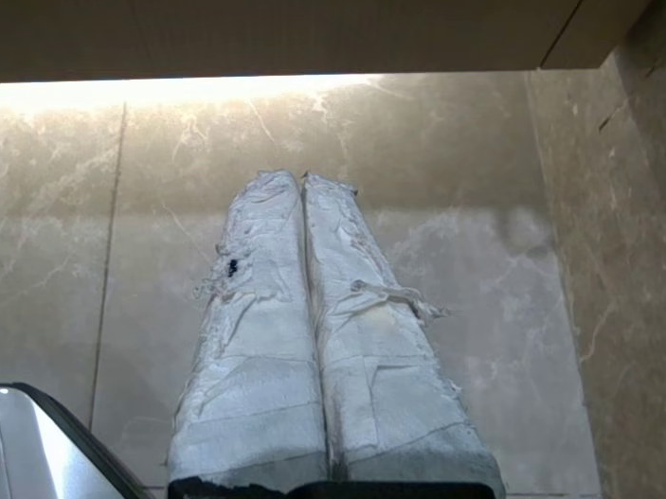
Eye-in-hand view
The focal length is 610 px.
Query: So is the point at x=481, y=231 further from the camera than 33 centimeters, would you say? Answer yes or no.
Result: Yes.
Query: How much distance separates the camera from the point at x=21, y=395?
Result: 44.8 centimeters.
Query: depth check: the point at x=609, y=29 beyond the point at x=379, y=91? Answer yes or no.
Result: No.
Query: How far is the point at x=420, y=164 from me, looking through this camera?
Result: 81.8 centimeters.
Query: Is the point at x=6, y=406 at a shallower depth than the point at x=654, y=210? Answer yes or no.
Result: Yes.
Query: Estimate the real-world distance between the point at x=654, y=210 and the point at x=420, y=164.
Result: 29.7 centimeters.
